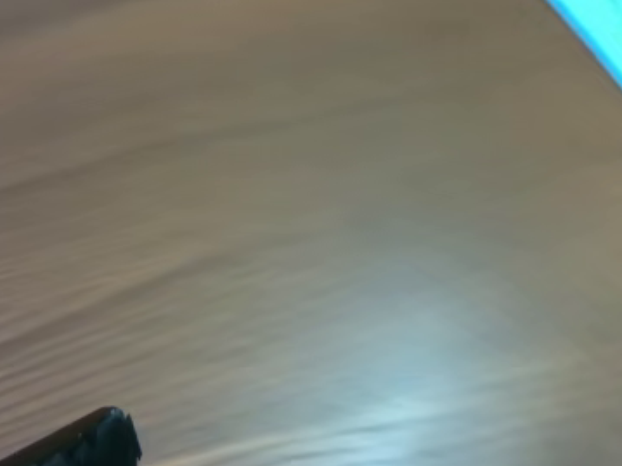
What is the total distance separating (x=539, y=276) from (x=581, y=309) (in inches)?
1.17

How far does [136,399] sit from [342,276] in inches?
5.44

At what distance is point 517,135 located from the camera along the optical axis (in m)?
0.355

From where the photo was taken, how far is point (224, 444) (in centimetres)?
32.0

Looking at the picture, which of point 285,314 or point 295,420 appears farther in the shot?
point 285,314

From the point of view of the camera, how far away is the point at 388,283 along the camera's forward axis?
0.335m

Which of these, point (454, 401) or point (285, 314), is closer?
point (454, 401)

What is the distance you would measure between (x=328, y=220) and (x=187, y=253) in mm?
92

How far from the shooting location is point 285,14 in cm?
44.1

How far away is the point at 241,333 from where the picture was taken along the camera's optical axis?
0.344 m

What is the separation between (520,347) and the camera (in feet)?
0.991

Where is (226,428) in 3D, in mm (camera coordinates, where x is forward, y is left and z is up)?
(323, 46, -109)

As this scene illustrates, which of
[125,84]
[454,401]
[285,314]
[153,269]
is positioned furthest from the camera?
[125,84]

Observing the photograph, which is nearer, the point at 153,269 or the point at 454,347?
the point at 454,347

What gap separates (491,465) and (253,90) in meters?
0.293

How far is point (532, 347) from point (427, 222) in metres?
0.098

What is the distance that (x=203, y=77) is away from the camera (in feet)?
1.415

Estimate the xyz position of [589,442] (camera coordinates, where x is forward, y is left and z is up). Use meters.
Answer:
(0.275, -0.145, -0.110)

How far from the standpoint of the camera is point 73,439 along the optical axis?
84mm

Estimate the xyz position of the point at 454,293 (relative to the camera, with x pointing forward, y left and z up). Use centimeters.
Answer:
(32.3, -8.5, -3.6)

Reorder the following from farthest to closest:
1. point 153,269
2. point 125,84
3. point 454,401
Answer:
point 125,84 > point 153,269 > point 454,401

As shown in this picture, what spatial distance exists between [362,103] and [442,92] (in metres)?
0.056

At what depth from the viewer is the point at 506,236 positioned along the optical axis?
0.329 m
